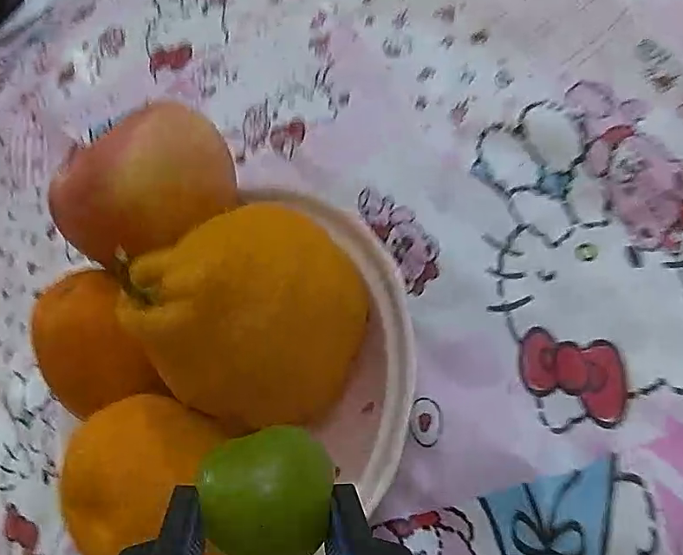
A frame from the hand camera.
Operator: So how far away from us is the spot at (x=41, y=515) in this picture?
Robot: 26.2 cm.
Operator: Which is at less depth: the spot at (x=98, y=303) or the spot at (x=351, y=523)?
Robot: The spot at (x=351, y=523).
Operator: How far off is the spot at (x=181, y=537) from whoever took this picture?
Robot: 8.9 cm.
Operator: What depth would a depth sensor at the camera report for the spot at (x=138, y=449)?
Robot: 16.8 cm.
